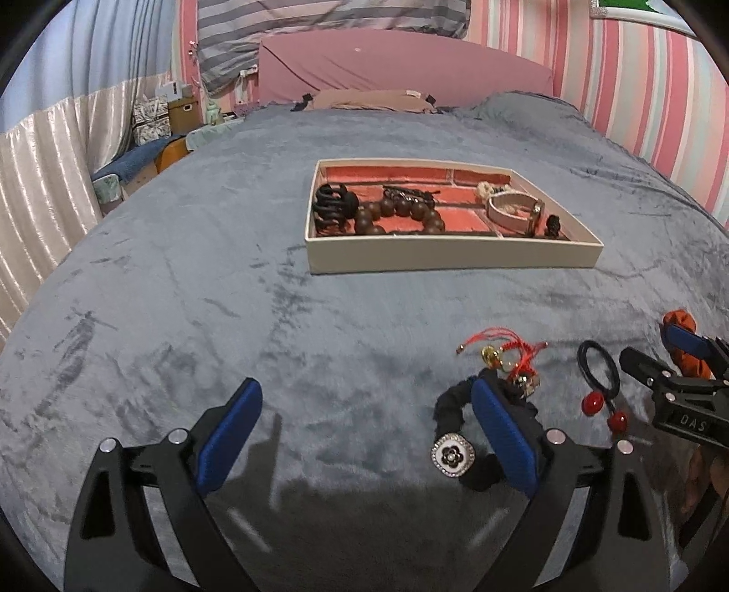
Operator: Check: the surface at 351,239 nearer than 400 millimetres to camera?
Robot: yes
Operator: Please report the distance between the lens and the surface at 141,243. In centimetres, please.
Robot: 27.3 centimetres
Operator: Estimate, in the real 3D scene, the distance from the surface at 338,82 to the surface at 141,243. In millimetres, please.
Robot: 1647 millimetres
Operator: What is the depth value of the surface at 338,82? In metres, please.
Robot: 1.336 metres
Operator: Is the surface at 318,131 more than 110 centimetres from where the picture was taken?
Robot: no
